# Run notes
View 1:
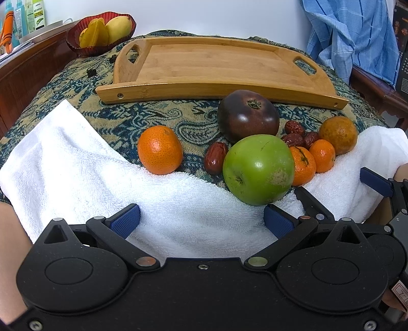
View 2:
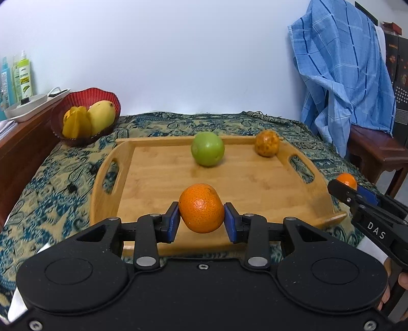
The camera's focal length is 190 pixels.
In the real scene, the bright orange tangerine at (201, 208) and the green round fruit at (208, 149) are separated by 20cm, point to point.
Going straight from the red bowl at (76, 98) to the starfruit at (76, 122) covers 20cm.
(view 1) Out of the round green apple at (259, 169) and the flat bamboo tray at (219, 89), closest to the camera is the round green apple.
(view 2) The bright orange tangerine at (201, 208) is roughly 3cm across.
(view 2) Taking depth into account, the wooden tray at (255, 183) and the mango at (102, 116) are 39cm apart.
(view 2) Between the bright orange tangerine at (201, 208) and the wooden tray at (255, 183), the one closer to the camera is the bright orange tangerine.
